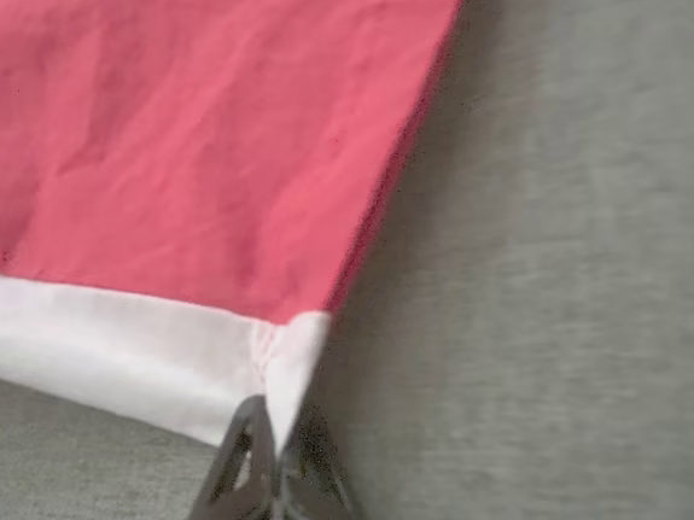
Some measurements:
Operator: I need to know if the spot at pixel (506, 50) is closer than 8.3 centimetres to the camera.
Robot: No.
Operator: How far does the spot at pixel (554, 369) lie from the point of view of this shot in centimetres? Tell me briefly.
Robot: 9.0 centimetres, roughly.
Operator: How far does the camera sit from the spot at pixel (689, 351) in centimetres? Tell me briefly.
Robot: Estimated at 8.6 centimetres.
Operator: What's the distance to the spot at pixel (465, 507) from the camera position in centimetres? Answer in a sentence.
Robot: I'd estimate 8.3 centimetres.
Operator: what is distance between the spot at pixel (465, 507) and the spot at pixel (544, 314)
(Unit: centimetres) Tell me briefly.
Robot: Best guess: 3.2 centimetres.
Operator: Along the viewing direction, how far away is the spot at pixel (544, 314) in centimetres? Tell me briefly.
Robot: Estimated at 9.5 centimetres.
